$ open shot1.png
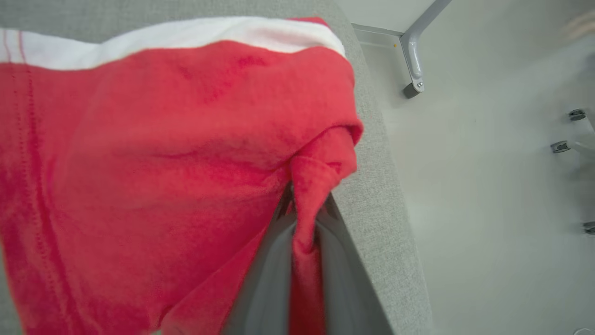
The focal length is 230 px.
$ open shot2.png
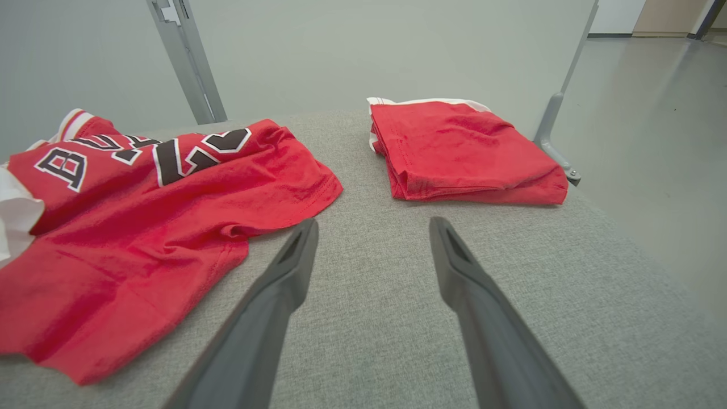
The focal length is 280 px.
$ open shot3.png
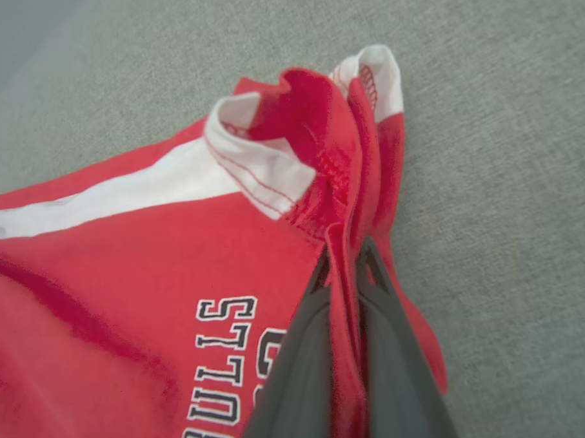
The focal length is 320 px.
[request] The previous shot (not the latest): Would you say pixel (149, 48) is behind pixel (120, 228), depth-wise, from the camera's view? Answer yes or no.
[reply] yes
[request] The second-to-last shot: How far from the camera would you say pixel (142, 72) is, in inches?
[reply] 22.1
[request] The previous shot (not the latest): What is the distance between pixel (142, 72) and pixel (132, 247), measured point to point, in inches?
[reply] 21.5
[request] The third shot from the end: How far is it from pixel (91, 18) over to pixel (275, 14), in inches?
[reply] 5.6
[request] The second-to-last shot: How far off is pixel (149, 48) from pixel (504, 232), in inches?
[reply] 28.0
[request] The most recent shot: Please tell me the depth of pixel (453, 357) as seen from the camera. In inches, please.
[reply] 4.0
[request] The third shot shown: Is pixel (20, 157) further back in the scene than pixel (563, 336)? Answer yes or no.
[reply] yes
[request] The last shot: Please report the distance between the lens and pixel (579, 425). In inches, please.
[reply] 3.3
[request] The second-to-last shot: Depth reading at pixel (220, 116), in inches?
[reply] 26.0
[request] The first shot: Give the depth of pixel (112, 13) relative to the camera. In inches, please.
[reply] 6.1
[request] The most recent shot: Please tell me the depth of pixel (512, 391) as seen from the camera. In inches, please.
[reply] 3.6
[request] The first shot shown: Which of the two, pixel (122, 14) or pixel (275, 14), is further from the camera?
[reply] pixel (275, 14)
